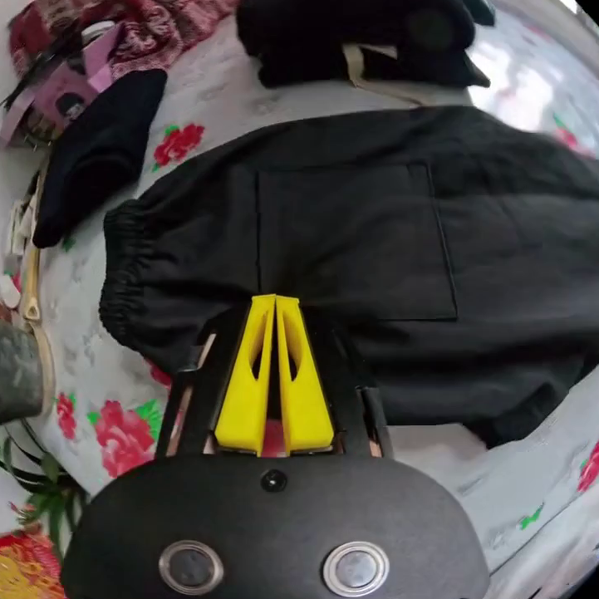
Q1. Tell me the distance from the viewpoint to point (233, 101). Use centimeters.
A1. 24.9 centimeters.

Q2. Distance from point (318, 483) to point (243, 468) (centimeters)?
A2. 1.9 centimeters.

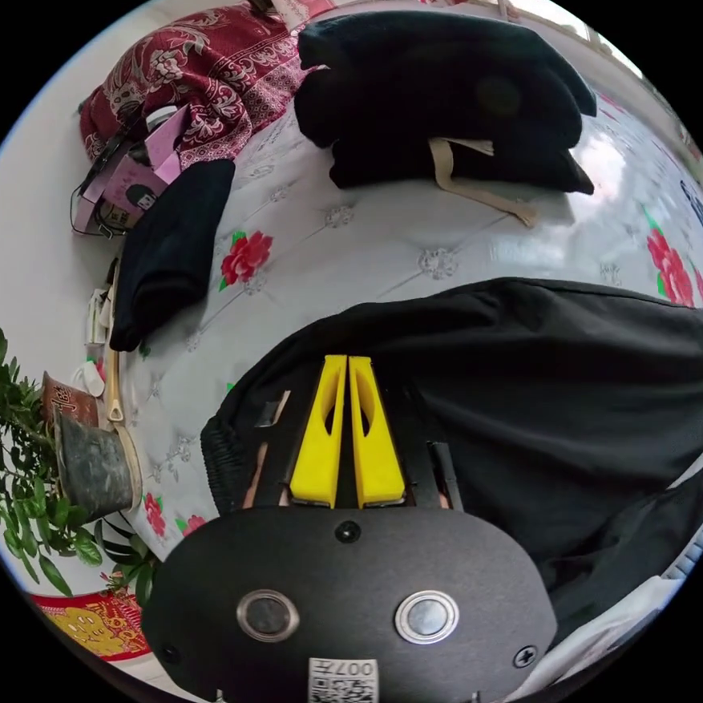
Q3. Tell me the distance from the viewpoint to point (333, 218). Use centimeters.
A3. 21.7 centimeters.

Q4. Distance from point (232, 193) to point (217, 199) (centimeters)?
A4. 6.4 centimeters.

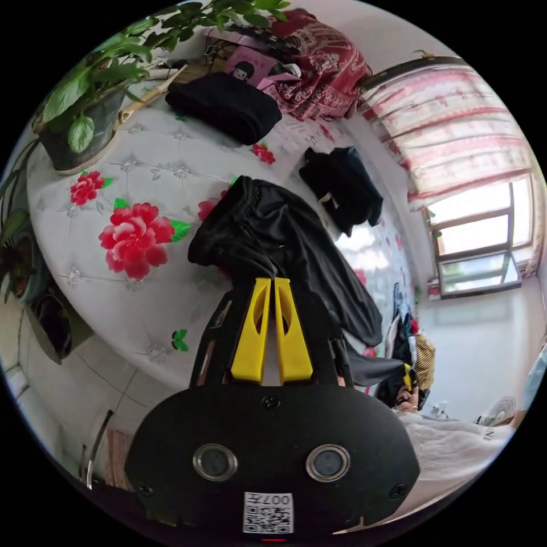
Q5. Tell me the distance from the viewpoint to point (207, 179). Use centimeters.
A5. 27.5 centimeters.

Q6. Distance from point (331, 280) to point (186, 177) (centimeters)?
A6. 43.4 centimeters.

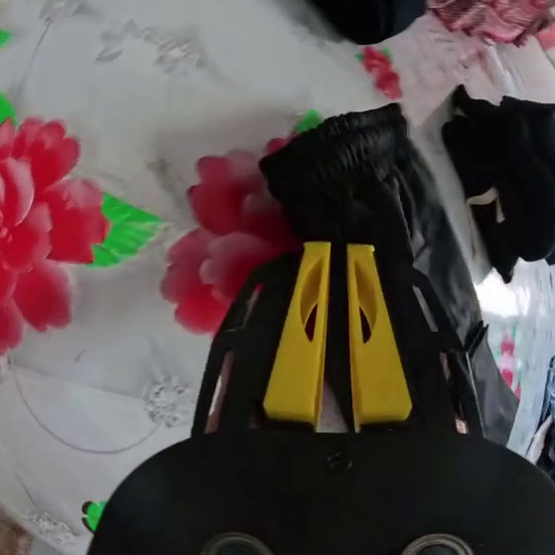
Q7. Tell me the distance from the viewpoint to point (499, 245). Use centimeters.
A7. 35.4 centimeters.

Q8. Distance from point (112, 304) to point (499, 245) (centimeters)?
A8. 50.1 centimeters.

